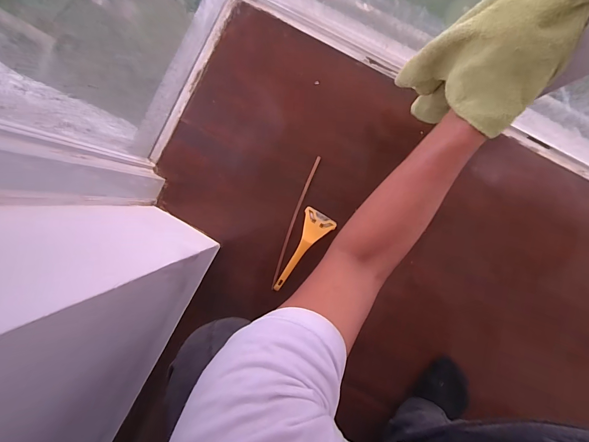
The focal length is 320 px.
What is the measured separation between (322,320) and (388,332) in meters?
0.524

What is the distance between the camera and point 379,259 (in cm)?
34.4

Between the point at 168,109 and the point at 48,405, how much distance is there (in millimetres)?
470

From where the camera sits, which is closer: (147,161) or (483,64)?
(483,64)

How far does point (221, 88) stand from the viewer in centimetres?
59.2

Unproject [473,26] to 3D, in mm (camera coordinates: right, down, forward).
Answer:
(158, -173, 288)

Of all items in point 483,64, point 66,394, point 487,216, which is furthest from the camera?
point 487,216

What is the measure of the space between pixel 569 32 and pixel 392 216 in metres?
0.204

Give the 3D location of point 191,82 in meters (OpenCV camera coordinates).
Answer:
(-0.189, -0.254, 0.592)

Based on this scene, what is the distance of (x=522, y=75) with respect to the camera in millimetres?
275

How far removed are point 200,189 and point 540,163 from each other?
61.9 centimetres

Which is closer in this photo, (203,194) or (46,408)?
(46,408)

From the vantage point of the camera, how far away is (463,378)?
0.574m

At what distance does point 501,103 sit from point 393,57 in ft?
0.988

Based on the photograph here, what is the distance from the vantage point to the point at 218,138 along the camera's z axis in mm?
614

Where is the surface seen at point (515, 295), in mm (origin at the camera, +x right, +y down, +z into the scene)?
(426, 143, 624)

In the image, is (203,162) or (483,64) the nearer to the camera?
(483,64)

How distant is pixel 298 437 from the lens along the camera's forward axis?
201 millimetres

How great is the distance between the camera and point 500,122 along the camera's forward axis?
30.1 cm

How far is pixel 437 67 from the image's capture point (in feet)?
1.201

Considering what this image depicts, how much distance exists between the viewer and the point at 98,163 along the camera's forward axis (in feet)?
1.429

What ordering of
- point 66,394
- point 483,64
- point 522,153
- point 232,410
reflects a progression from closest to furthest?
1. point 232,410
2. point 483,64
3. point 66,394
4. point 522,153

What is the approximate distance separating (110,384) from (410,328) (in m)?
0.576
